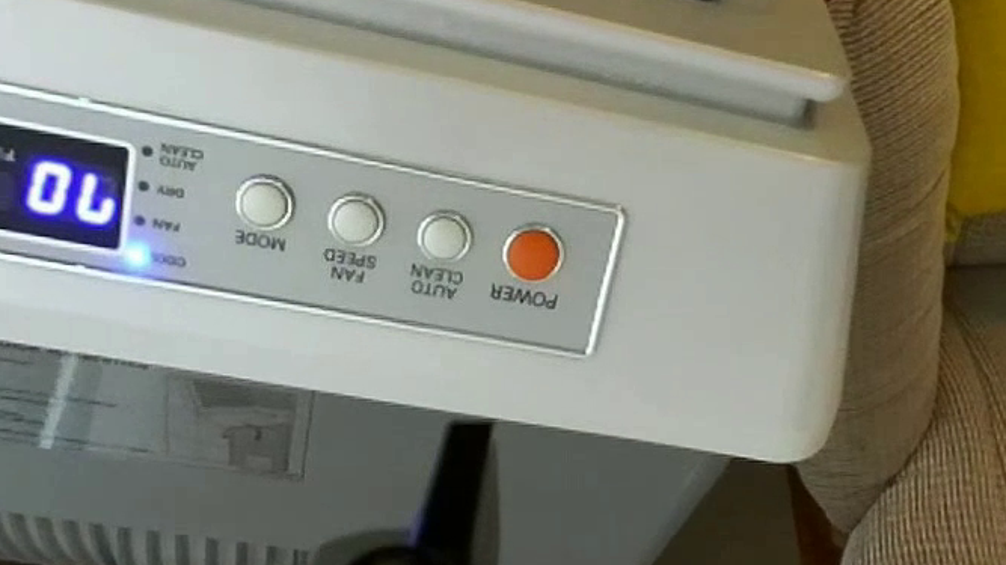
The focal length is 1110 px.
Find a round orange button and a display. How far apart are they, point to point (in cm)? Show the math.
Round orange button: pixel (534, 250), depth ≈ 33.1 cm
Display: pixel (46, 175), depth ≈ 30.5 cm
Gap across the image ≈ 13.4 cm
Depth gap = 33.1 - 30.5 = 2.6 cm
Straight-line distance = √(gap across the image² + depth gap²) = √(13.4² + 2.6²) = 13.6 cm
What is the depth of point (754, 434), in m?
0.365
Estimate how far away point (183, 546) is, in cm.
47.3
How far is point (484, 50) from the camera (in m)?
0.321
